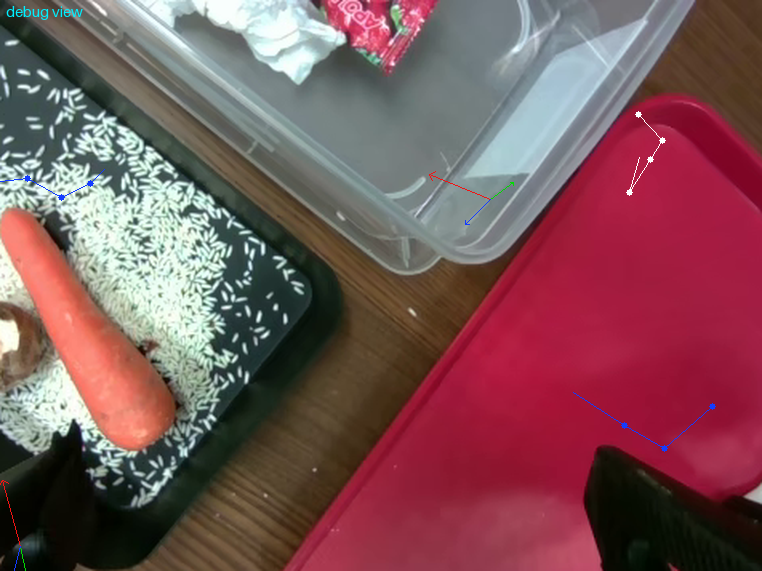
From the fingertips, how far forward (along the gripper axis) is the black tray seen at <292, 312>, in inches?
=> 7.2 in
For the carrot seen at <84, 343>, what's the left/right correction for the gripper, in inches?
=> 4.7 in to the left
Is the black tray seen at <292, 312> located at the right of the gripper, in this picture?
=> no
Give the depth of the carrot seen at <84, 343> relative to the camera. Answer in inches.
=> 9.6 in
